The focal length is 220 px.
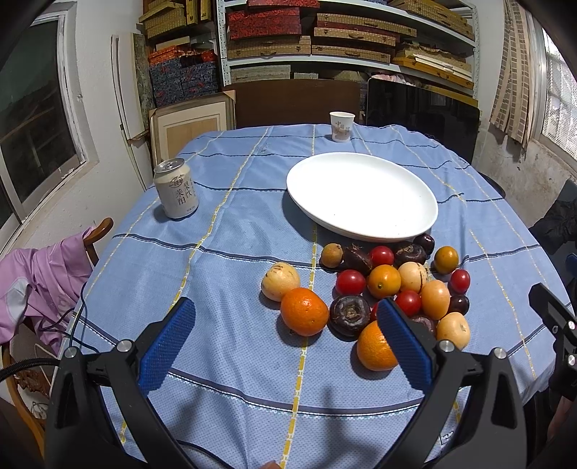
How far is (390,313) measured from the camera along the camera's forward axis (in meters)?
0.09

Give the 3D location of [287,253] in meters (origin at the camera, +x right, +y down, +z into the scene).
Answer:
(0.003, 0.019, 0.284)

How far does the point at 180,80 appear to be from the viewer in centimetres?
117.5

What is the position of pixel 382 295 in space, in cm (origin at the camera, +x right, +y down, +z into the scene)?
(10.0, 5.9, 20.8)

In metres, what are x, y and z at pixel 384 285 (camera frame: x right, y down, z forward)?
(0.101, 0.048, 0.204)

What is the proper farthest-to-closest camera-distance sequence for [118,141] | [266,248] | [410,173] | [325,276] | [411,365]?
1. [118,141]
2. [410,173]
3. [266,248]
4. [325,276]
5. [411,365]

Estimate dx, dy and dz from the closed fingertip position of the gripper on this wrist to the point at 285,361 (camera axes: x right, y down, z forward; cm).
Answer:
(0.0, 7.9, 5.1)

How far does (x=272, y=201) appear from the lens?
0.37 m

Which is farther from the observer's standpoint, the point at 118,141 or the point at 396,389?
the point at 118,141

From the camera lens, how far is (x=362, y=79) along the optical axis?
3.834 feet

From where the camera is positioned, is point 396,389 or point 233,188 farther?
point 233,188

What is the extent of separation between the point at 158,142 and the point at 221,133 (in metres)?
0.97

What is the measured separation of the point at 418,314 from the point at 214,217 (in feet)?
1.03

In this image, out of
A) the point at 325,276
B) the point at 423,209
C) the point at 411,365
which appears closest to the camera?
the point at 411,365

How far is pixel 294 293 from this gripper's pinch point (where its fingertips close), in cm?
6.4

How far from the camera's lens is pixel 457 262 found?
0.22 meters

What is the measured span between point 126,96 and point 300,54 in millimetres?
1182

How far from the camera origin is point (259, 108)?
126.9 cm

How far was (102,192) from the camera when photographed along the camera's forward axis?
0.98 meters

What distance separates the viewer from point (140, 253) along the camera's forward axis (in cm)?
28.4

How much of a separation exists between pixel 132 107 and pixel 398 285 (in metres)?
1.74

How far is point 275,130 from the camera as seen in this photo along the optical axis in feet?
2.26

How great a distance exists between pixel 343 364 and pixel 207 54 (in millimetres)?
1882

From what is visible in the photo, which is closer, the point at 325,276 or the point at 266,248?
the point at 325,276

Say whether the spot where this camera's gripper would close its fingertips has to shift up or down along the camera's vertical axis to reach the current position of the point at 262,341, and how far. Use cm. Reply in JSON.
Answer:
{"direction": "down", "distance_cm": 6.5}

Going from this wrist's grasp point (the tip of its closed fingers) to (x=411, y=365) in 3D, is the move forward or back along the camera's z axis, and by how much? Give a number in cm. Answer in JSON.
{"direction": "back", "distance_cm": 6.5}

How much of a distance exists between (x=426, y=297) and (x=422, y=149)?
1.932 feet
